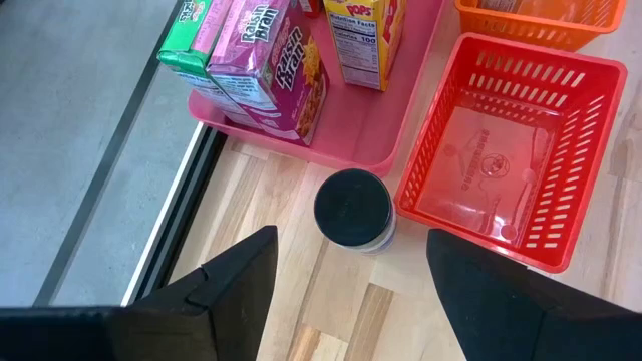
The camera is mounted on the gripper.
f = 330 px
Query: what's the in-plane offset to the pink tray near column 364, row 115 from the tool tip's line
A. right 2.8 cm / up 1.0 cm B. left 2.8 cm / up 1.0 cm
Result: A.
Query: What is the Euclidean distance from the gripper fingertips to the pink bran box near column 266, row 68?
A. 14.6 cm B. 27.2 cm
Result: A.
Query: How far left/right must the TCP travel to sit in line with the black-lidded jar near column 355, row 216?
Result: Right 0.7 cm
